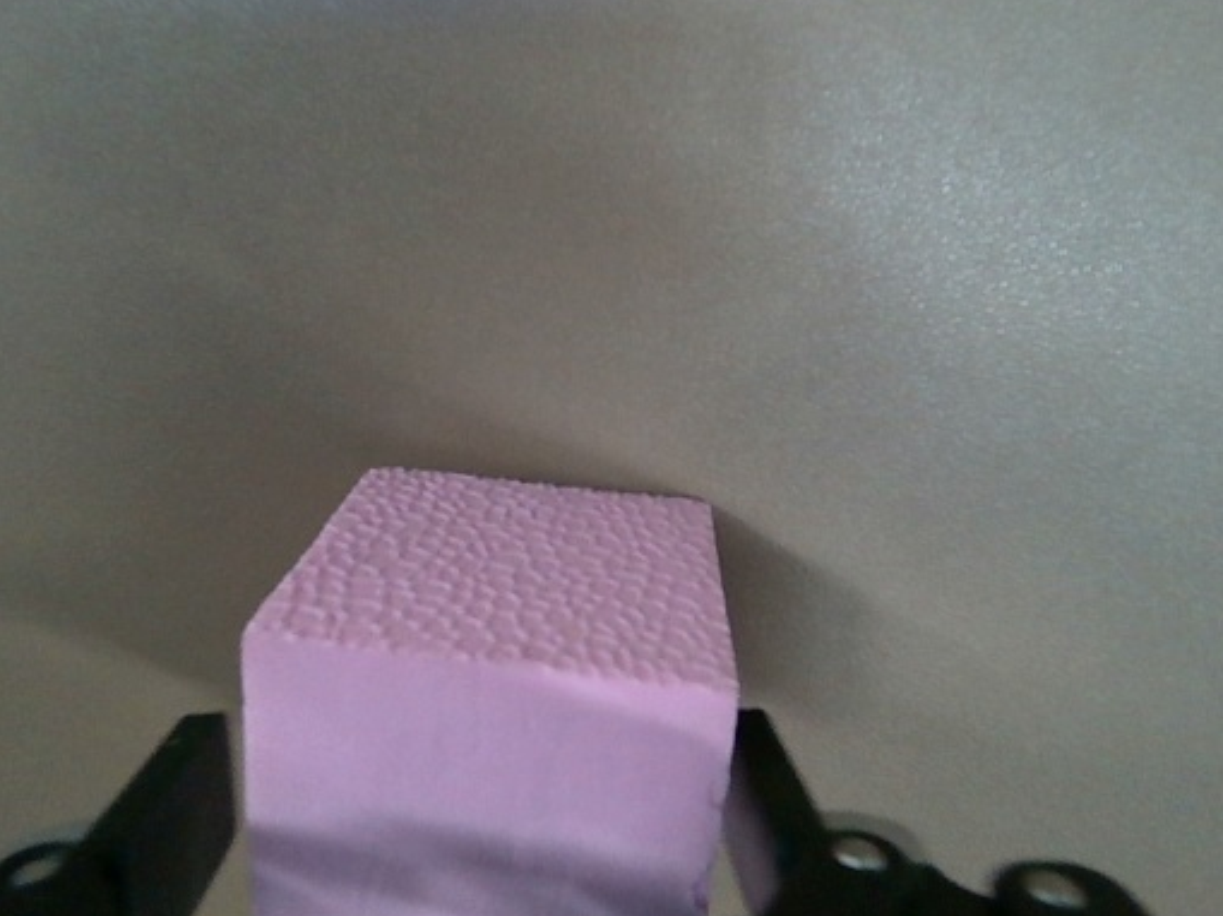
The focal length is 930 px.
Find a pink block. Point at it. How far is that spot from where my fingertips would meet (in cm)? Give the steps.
Where the fingertips would meet: at (478, 732), depth ≈ 16.4 cm
Pink block: at (493, 676), depth ≈ 10.6 cm
Ahead = object depth − fingertip depth = 10.6 − 16.4 = -5.8 cm
Right of the fingertips ≈ 0.6 cm
Down from the fingertips ≈ -2.7 cm
Distance = √(ahead² + right² + down²) = √((-5.8)² + 0.6² + (-2.7)²) = 6.4 cm
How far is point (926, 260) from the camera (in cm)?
14.5
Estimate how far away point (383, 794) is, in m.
0.11
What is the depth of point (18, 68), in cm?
15.3
